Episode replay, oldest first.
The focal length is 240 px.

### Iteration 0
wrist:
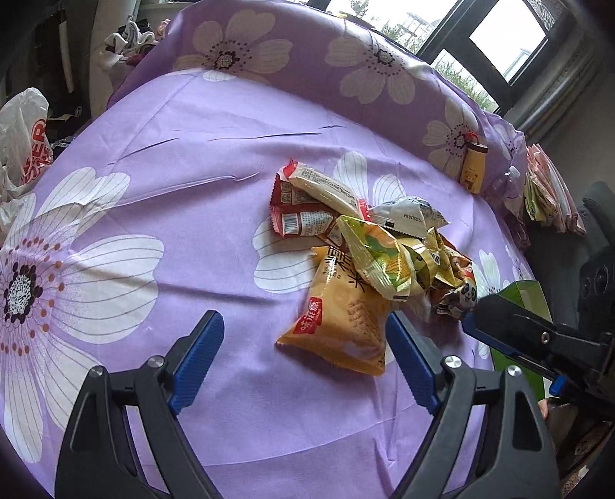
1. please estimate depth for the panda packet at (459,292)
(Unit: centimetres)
19.6
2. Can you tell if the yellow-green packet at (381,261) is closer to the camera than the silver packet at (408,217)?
yes
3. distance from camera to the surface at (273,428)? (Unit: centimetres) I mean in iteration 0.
11.5
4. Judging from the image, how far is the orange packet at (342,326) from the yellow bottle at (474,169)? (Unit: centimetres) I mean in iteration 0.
60.2

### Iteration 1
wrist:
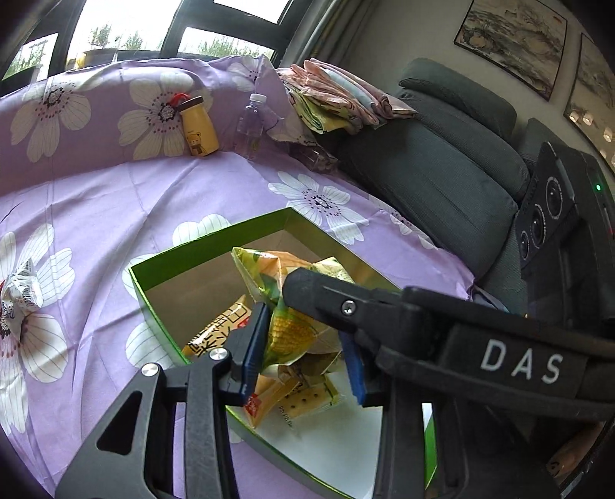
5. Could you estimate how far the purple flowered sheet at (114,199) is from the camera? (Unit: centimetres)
26.2
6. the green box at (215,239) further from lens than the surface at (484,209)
no
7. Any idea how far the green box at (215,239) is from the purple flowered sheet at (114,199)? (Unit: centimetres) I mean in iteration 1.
22.3
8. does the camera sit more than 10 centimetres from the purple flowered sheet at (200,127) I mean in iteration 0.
yes
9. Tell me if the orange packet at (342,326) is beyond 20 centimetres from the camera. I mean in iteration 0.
no
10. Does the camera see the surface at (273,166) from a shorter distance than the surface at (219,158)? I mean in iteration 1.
no
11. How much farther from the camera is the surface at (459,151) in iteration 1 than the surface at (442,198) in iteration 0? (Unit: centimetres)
27.6
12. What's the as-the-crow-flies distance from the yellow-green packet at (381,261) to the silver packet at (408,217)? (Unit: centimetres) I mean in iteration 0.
8.6
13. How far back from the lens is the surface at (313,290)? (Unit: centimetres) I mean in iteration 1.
9.1
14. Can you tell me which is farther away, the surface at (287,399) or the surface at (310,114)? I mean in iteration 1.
surface at (310,114)
